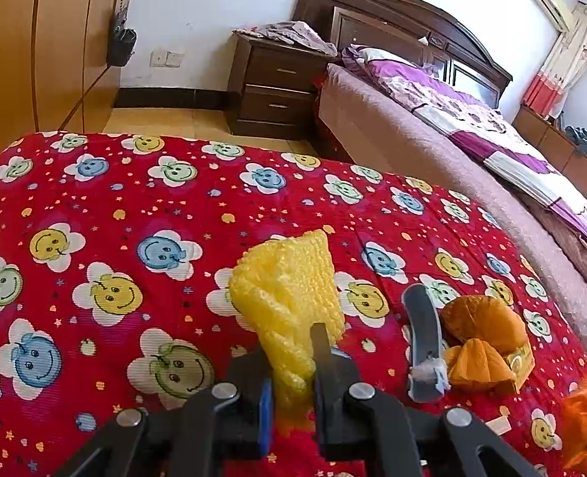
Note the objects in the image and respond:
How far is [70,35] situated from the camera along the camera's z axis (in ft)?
1.681

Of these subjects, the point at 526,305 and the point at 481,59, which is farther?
the point at 481,59

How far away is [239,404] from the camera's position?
7.5 centimetres

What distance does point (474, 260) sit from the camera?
26.0 cm

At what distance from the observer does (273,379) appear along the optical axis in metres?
0.088

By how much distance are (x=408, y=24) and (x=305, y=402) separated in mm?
2243

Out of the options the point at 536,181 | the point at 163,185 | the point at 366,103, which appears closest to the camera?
the point at 163,185

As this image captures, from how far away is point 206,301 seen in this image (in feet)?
0.511

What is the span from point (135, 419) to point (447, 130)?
4.170ft

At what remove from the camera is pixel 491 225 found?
33.3 centimetres

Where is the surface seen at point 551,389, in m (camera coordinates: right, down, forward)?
(0.203, 0.116, 0.162)

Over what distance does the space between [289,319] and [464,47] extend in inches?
103.85

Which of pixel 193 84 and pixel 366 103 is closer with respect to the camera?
pixel 366 103

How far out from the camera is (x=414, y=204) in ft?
0.991

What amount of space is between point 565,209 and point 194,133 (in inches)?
62.52

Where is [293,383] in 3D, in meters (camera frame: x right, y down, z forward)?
(0.000, 0.043, 0.087)

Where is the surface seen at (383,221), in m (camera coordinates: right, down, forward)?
(0.077, -0.015, 0.261)

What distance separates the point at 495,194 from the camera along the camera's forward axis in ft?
2.567

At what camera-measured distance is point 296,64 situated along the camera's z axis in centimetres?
137.3

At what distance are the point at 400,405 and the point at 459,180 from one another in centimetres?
91.4

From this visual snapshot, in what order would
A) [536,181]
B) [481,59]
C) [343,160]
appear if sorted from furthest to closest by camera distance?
[481,59] → [343,160] → [536,181]

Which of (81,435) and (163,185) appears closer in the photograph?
(81,435)

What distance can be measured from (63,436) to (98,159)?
0.210 m
